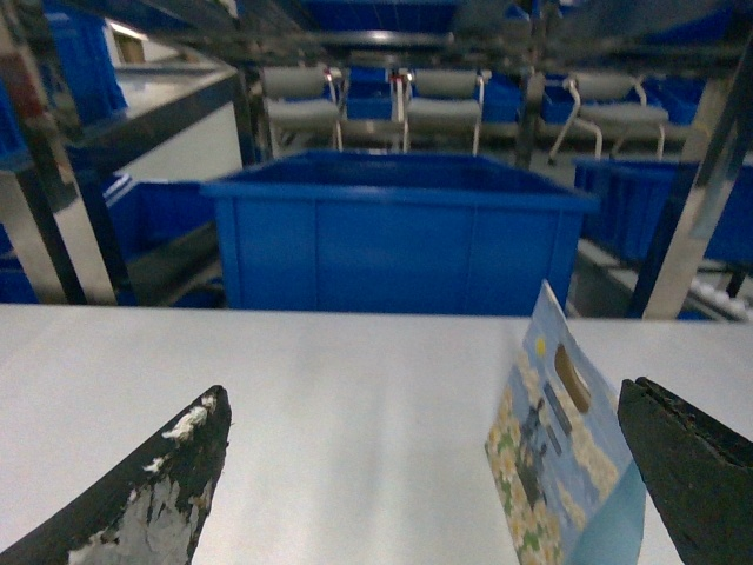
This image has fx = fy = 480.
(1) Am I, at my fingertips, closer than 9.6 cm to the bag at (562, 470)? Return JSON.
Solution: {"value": false}
